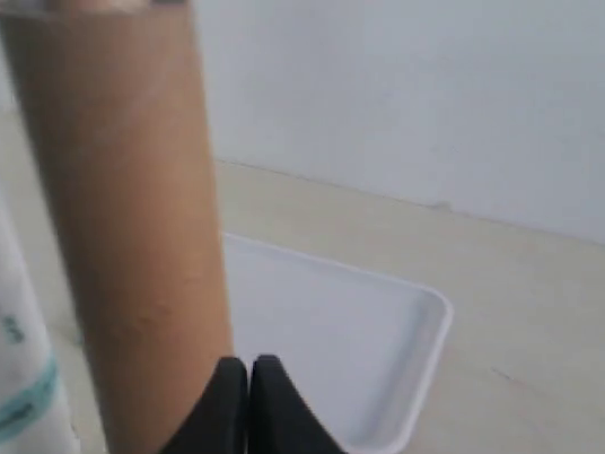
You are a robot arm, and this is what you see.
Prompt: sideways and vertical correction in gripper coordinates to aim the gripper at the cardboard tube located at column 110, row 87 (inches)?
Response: The gripper should go 1.2 in left and 2.4 in up.

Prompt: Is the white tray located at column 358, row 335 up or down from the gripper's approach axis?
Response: To aim directly at the white tray located at column 358, row 335, the end effector must shift, in its own frame, down.

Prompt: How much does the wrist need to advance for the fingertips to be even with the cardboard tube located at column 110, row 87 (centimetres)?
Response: About 2.9 cm, forward only.

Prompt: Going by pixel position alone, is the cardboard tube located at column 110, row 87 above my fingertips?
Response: Yes.

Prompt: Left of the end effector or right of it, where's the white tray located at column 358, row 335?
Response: I'd say right.

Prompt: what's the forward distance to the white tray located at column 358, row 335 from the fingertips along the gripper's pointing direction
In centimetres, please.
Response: The white tray located at column 358, row 335: 28.9 cm.

